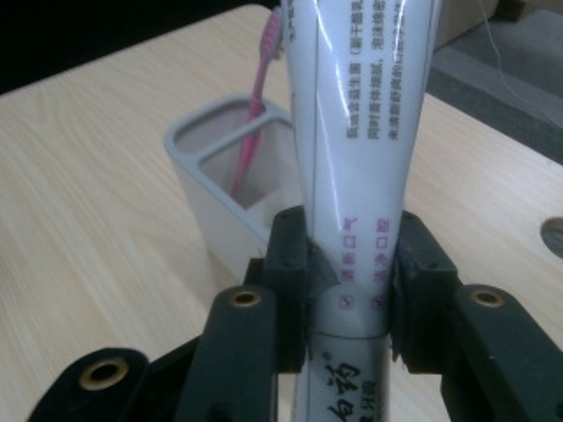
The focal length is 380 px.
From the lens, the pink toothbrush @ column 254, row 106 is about 10.3 in away.
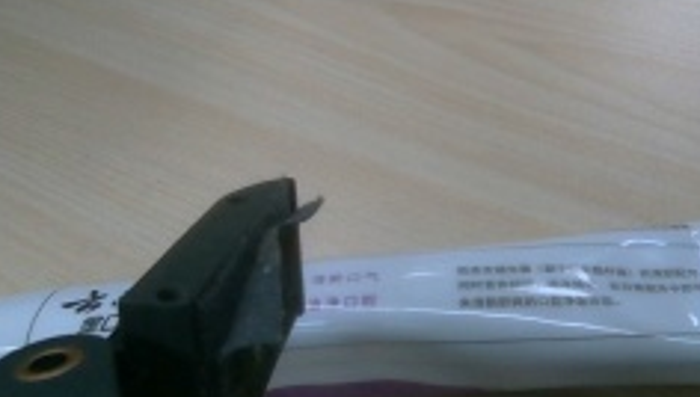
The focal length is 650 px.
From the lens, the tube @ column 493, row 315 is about 5.1 in away.
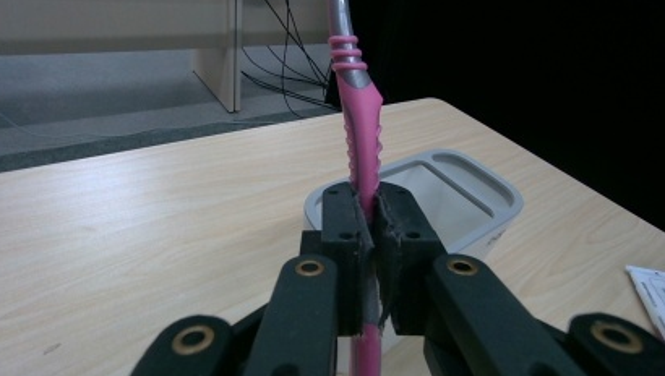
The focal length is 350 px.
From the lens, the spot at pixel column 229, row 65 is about 62.8 in away.
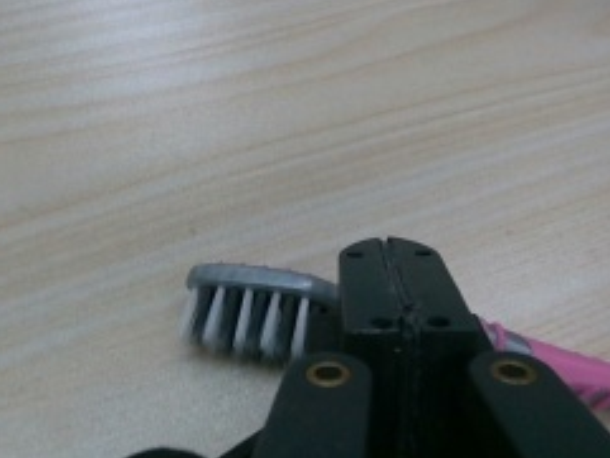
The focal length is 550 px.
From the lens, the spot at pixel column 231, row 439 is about 4.1 in away.
